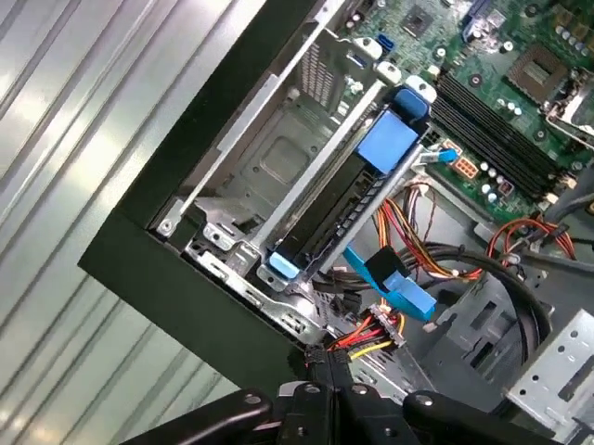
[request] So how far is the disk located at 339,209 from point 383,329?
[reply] Approximately 65 millimetres.
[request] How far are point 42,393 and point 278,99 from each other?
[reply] Approximately 370 millimetres.
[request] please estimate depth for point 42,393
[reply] Approximately 363 millimetres.
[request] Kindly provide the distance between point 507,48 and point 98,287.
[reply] Approximately 433 millimetres.
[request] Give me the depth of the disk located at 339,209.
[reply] Approximately 194 millimetres.
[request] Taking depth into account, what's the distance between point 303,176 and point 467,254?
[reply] Approximately 167 millimetres.
